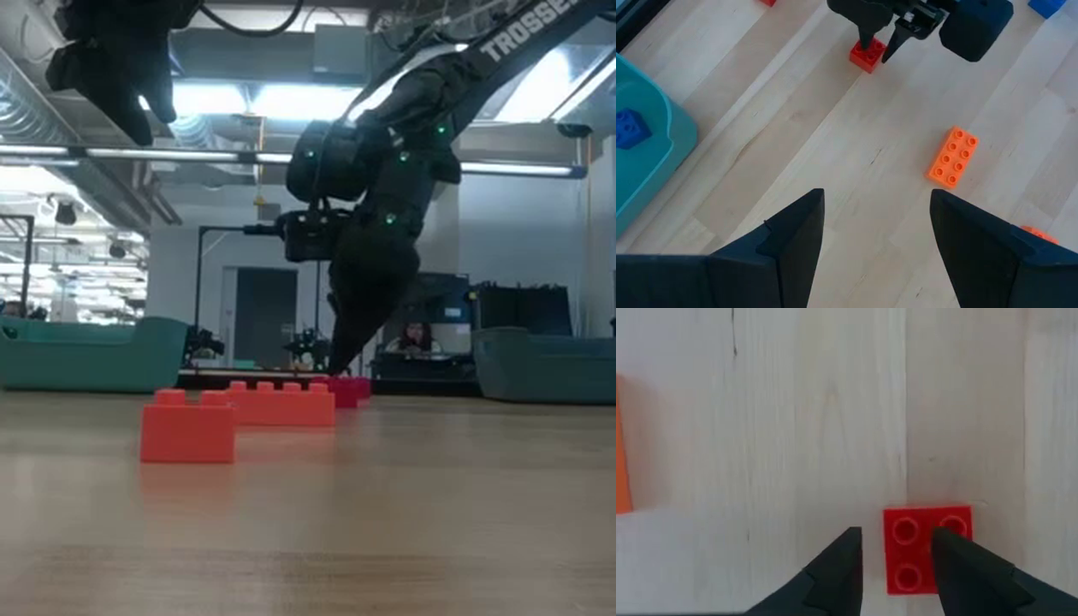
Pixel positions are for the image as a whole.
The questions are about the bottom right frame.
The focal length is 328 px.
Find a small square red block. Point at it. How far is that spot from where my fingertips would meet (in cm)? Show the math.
Where the fingertips would meet: at (899, 545), depth ~ 10.9 cm
Small square red block: at (928, 548), depth ~ 11.5 cm
Forward = object depth - fingertip depth = 11.5 - 10.9 = 0.6 cm
Right of the fingertips ~ 1.1 cm
Down from the fingertips ~ 0.2 cm
Straight-line distance = sqrt(forward**2 + right**2 + down**2) = sqrt(0.6**2 + 1.1**2 + 0.2**2) = 1.3 cm
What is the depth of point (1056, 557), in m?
0.130
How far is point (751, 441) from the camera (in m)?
0.141
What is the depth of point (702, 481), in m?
0.144
